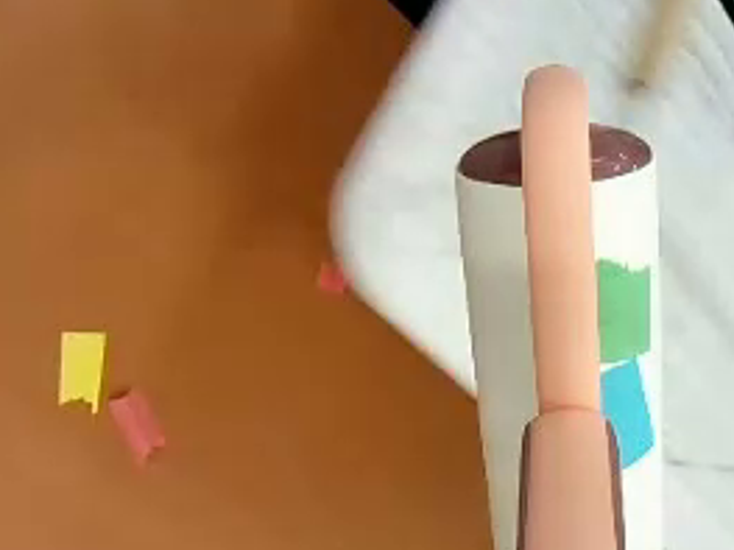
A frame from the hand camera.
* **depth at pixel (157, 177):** 44.0 cm
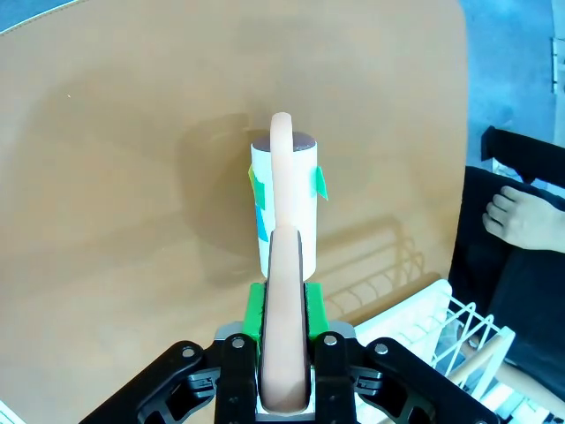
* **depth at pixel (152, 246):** 22.1 cm
